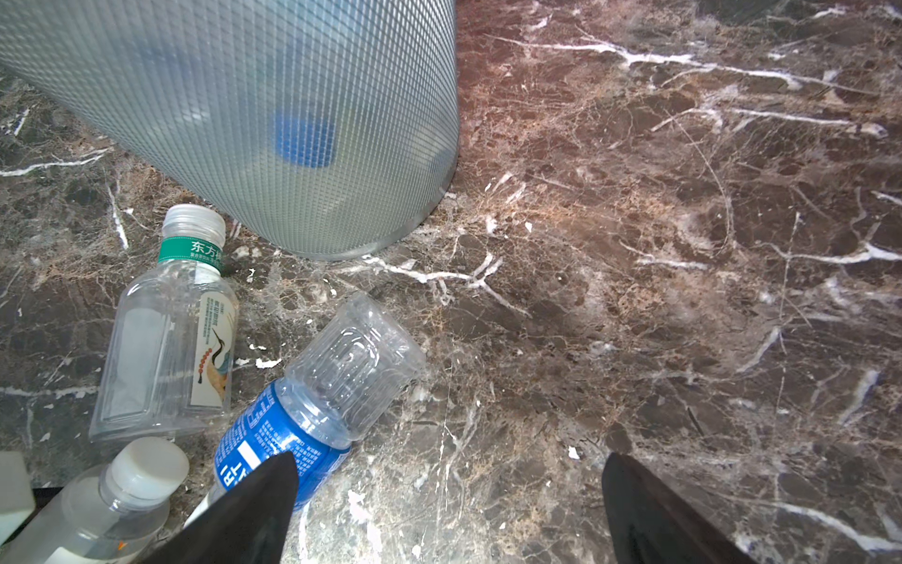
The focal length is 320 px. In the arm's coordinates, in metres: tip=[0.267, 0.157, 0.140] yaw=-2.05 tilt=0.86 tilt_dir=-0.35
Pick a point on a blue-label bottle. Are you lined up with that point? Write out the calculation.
Blue-label bottle: pixel (313, 415)
Where the gripper would land if lowered straight down: (473, 446)
Error right in the picture ~ -0.085 m
Error up in the picture ~ 0.018 m
Picture right, in the arm's axes = (cos(yaw), sin(yaw)) = (cos(-2.05), sin(-2.05)) = (-0.461, -0.887)
Picture up, in the arm's axes = (-sin(yaw), cos(yaw)) = (0.887, -0.461)
Move = error right * picture right + error up * picture up = -0.085 * (-0.461, -0.887) + 0.018 * (0.887, -0.461) = (0.055, 0.067) m
Goal = tip + move = (0.267, 0.157) + (0.055, 0.067) = (0.322, 0.224) m
Length of the move = sqrt(0.055**2 + 0.067**2) = 0.087 m
Lined up (within 0.02 m)? 0.087 >= 0.02, so no
